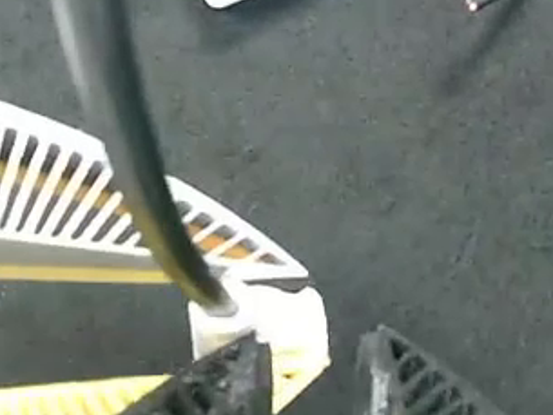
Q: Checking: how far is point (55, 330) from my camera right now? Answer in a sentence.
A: Point (55, 330) sits 9.4 in from the camera.
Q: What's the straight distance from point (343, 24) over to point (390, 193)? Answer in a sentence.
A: The straight-line distance between point (343, 24) and point (390, 193) is 2.2 in.
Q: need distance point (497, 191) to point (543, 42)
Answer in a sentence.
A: The distance from point (497, 191) to point (543, 42) is 2.1 in.
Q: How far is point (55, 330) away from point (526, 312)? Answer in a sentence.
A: The estimated distance from point (526, 312) to point (55, 330) is 5.6 in.
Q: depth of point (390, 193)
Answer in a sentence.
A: Point (390, 193) is at a depth of 10.0 in.
